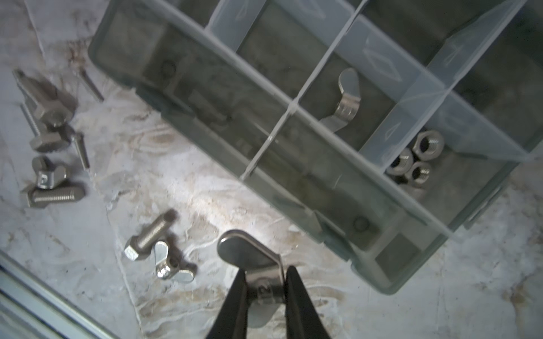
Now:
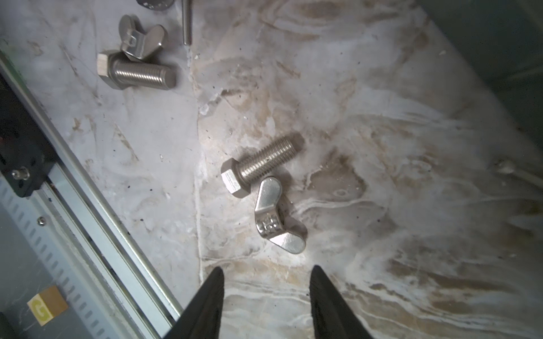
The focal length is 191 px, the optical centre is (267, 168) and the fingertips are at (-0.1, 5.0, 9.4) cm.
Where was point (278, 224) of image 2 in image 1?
[171, 268]
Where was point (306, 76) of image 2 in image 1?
[167, 175]
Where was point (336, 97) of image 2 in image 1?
[187, 184]
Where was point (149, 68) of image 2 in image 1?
[61, 192]
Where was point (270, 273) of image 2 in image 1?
[182, 299]
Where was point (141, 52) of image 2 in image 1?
[52, 184]
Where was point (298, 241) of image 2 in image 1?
[188, 274]
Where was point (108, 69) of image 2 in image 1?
[29, 201]
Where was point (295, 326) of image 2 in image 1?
[207, 328]
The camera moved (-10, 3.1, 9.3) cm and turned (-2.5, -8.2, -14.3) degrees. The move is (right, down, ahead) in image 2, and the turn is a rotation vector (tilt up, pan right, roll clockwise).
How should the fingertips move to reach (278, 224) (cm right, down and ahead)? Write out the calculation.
In image 1: (171, 268)
Lens distortion: small
With the camera's turn undone = (171, 268) rotated by (2.5, 8.2, 14.3) degrees = (186, 231)
Disparity in x = 186 - 278 = -92 px
Pixels from centre = 186 - 267 = -81 px
Depth = (focal length * move right - pixels from centre * move ahead) / disparity = (191 * (-10) - (-81) * 9.3) / (-92) = (-1910 - (-753.3)) / (-92) = -1156.7 / (-92) = 12.6 cm
Right of the camera: about 0.7 cm
Down from the camera: about 3.5 cm
Offset = (right, down, depth) - fingertips = (0.7, 3.5, 12.6) - (-0.1, 5.0, 9.4) = (0.8, -1.5, 3.2) cm
Between the fingers? no
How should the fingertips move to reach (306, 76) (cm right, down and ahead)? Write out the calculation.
In image 1: (167, 175)
Lens distortion: small
With the camera's turn undone = (167, 175) rotated by (2.5, 8.2, 14.3) degrees = (201, 146)
Disparity in x = 201 - 306 = -105 px
Pixels from centre = 201 - 267 = -66 px
Depth = (focal length * move right - pixels from centre * move ahead) / disparity = (191 * (-10) - (-66) * 9.3) / (-105) = (-1910 - (-613.8)) / (-105) = -1296.2 / (-105) = 12.3 cm
Right of the camera: about 2.6 cm
Down from the camera: about -5.6 cm
Offset = (right, down, depth) - fingertips = (2.6, -5.6, 12.3) - (-0.1, 5.0, 9.4) = (2.7, -10.6, 2.9) cm
Between the fingers? no
